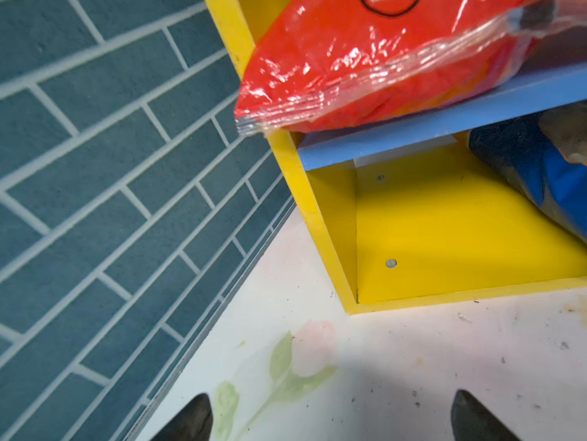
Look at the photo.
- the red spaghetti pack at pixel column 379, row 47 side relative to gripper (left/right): right
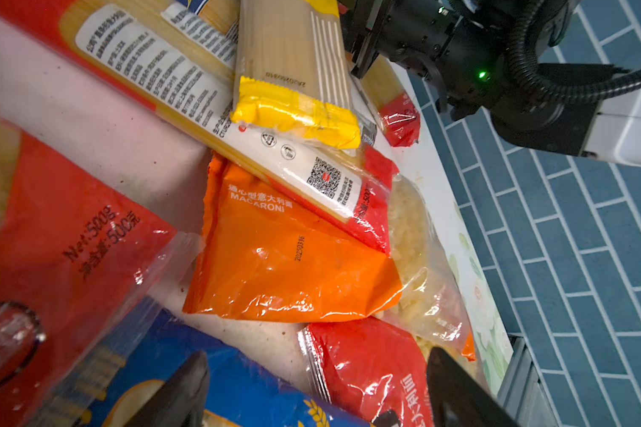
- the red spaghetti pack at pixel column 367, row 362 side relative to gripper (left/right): right
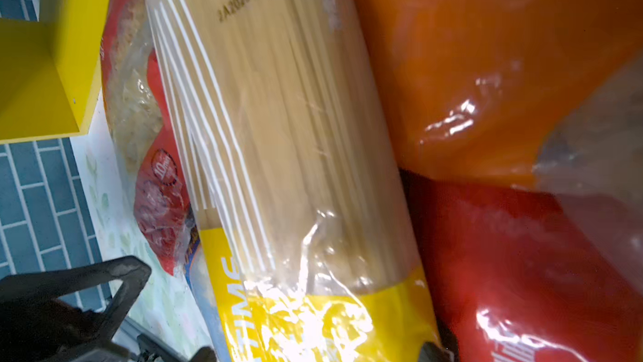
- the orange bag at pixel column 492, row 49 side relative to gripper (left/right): right
